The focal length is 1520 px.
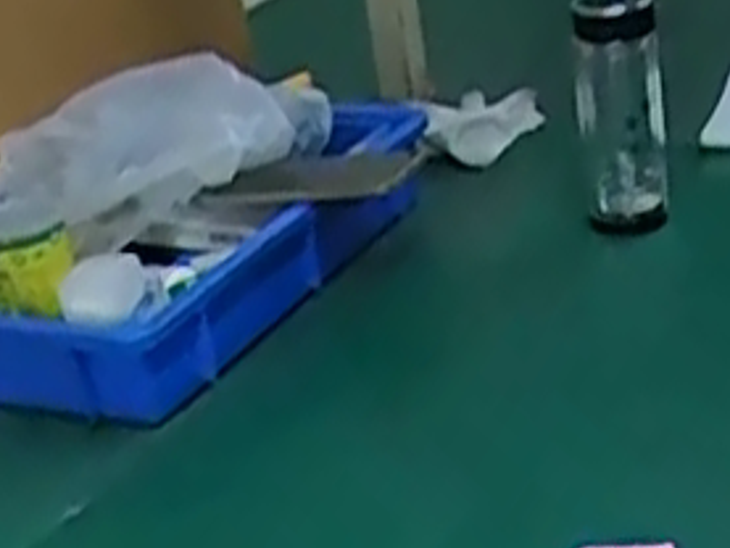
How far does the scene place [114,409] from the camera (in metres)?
1.047

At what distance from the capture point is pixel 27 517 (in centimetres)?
95.1

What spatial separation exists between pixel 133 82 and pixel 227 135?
0.151 meters

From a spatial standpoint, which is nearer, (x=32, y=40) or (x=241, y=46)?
(x=32, y=40)

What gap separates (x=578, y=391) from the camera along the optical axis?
1.125m

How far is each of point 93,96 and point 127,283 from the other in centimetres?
28.7

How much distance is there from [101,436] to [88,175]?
0.300 m

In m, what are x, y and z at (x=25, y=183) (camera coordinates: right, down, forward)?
(-0.274, -0.073, 1.289)

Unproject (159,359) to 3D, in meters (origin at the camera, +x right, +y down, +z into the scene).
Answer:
(-0.133, 0.056, 1.016)

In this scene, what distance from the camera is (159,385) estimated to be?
1035 millimetres

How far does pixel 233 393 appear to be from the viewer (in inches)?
43.18

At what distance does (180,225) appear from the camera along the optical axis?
1257 mm

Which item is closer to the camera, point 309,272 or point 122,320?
point 122,320

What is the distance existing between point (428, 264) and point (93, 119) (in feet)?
0.974

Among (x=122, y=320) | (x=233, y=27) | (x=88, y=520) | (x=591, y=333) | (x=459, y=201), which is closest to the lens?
(x=88, y=520)

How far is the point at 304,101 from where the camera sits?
4.423 ft

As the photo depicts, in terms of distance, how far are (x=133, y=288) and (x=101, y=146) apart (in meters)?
0.240

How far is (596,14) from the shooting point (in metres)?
1.198

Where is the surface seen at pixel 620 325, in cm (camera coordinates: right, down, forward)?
(19.7, 3.9, 116.1)

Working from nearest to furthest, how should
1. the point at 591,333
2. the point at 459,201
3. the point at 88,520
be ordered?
the point at 88,520 → the point at 591,333 → the point at 459,201

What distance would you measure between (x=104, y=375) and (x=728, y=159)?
0.597 m

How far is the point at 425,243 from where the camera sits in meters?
1.282

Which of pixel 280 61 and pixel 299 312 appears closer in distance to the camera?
pixel 299 312
